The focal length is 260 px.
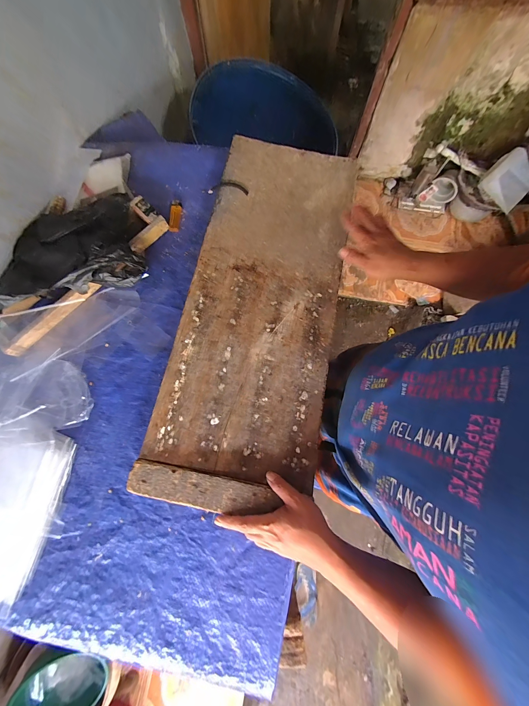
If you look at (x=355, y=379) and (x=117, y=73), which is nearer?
(x=355, y=379)

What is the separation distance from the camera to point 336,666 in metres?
1.117

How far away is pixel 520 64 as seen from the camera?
37.94 inches

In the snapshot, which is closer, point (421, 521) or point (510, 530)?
point (510, 530)

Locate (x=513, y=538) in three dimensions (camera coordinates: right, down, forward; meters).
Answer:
(0.150, 0.111, 0.165)

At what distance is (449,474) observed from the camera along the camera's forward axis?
0.686ft

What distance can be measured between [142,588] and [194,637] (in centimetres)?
11.2

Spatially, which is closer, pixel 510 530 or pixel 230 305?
pixel 510 530

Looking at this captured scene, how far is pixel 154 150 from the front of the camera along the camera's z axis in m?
0.630

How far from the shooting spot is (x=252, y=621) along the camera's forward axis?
0.427 meters

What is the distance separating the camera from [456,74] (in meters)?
1.026

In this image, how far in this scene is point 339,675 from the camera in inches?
43.62

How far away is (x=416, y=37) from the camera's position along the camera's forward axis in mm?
946

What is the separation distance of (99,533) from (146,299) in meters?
0.447

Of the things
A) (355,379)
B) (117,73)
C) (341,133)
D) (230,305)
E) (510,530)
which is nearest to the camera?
(510,530)

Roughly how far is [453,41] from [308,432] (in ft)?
5.035

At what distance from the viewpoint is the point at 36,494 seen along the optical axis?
1.458 ft

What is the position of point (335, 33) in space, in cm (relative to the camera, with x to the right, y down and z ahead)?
(49.9, -225.2, 172.1)

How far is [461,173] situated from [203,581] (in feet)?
6.260

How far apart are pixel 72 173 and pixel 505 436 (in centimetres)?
92.9

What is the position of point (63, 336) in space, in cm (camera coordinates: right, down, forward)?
(-42.4, -3.6, 52.3)

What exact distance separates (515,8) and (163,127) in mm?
1301

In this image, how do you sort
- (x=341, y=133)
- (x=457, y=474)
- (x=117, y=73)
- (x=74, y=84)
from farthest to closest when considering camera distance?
(x=341, y=133)
(x=117, y=73)
(x=74, y=84)
(x=457, y=474)
